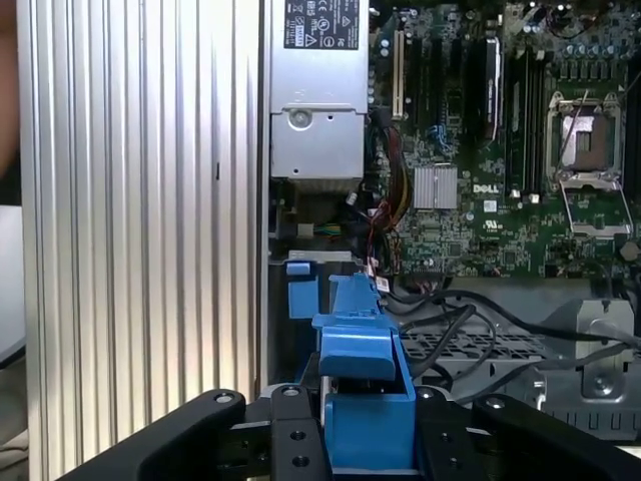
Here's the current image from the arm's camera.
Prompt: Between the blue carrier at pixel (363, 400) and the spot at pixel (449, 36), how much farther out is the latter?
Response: 29.6 centimetres

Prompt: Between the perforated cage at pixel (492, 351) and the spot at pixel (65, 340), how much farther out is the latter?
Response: 6.8 centimetres

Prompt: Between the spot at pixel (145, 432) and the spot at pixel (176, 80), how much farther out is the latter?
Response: 32.6 centimetres

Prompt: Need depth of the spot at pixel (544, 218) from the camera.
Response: 41.2 centimetres

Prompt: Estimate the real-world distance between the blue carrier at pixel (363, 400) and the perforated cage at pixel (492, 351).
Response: 29.6 centimetres

